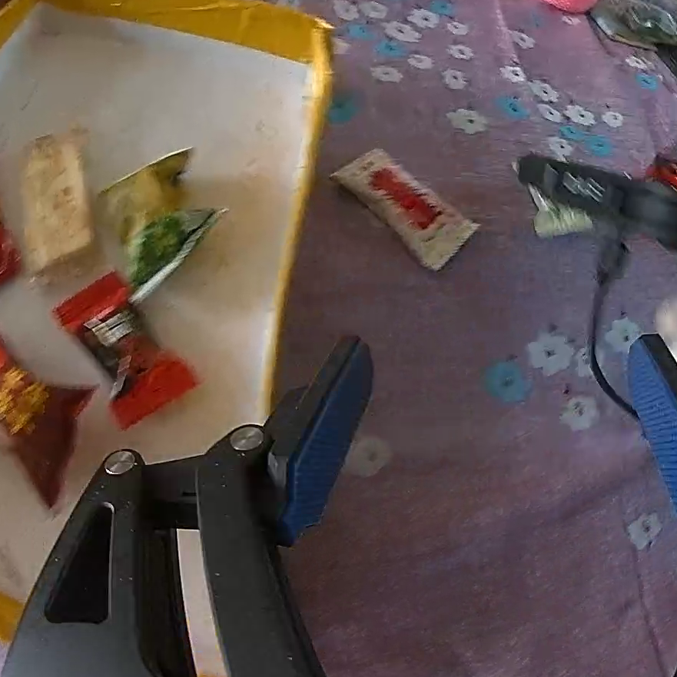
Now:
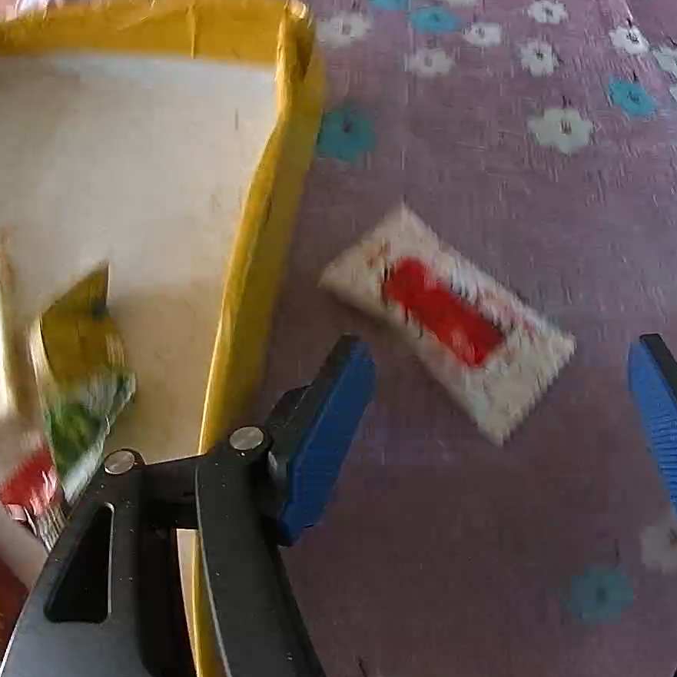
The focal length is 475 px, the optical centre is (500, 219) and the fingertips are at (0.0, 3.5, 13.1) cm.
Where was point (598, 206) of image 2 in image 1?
[489, 162]
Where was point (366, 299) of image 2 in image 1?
[360, 184]
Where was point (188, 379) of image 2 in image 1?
[245, 220]
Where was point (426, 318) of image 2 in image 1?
[395, 197]
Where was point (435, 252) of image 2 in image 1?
[398, 168]
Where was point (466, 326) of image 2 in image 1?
[417, 205]
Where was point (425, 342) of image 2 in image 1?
[394, 209]
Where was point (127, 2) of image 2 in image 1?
out of view
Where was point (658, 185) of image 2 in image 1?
[525, 155]
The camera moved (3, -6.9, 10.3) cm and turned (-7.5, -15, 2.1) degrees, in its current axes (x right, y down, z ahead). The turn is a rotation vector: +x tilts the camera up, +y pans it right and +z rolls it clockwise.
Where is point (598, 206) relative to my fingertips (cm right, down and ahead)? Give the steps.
Match in image 1: (489, 162)
Lens distortion: small
With the camera's turn undone = (489, 162) rotated by (7.5, 15, -2.1) degrees = (614, 93)
Parallax in y = 93 − 206 = -113 px
Pixels from centre = 93 − 219 = -126 px
Depth = (focal length × move down − pixels from centre × move ahead) ÷ parallax = (475 × (-6.9) − (-126) × 10.3) ÷ (-113) = (-3277.5 − (-1297.8)) ÷ (-113) = -1979.7 ÷ (-113) = 17.5 cm
Right of the camera = (x − centre x) × depth ÷ focal length = (598 − 500) × 17.5 ÷ 475 = 3.6 cm
Down from the camera = (y − centre y) × depth ÷ focal length = (206 − 219) × 17.5 ÷ 475 = -0.5 cm
Offset = (right, down, depth) − fingertips = (3.6, -0.5, 17.5) − (0.0, 3.5, 13.1) = (3.6, -4.0, 4.4) cm
If I closed now, would that point be between the fingertips? no
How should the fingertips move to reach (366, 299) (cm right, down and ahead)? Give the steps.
Match in image 1: (360, 184)
Lens distortion: small
With the camera's turn undone = (360, 184) rotated by (7.5, 15, -2.1) degrees = (485, 126)
Parallax in y = 126 − 299 = -173 px
Pixels from centre = 126 − 219 = -93 px
Depth = (focal length × move down − pixels from centre × move ahead) ÷ parallax = (475 × (-6.9) − (-93) × 10.3) ÷ (-173) = (-3277.5 − (-957.9)) ÷ (-173) = -2319.6 ÷ (-173) = 13.4 cm
Right of the camera = (x − centre x) × depth ÷ focal length = (366 − 500) × 13.4 ÷ 475 = -3.8 cm
Down from the camera = (y − centre y) × depth ÷ focal length = (299 − 219) × 13.4 ÷ 475 = 2.3 cm
Offset = (right, down, depth) − fingertips = (-3.8, 2.3, 13.4) − (0.0, 3.5, 13.1) = (-3.8, -1.2, 0.3) cm
If I closed now, would that point be between the fingertips? maybe
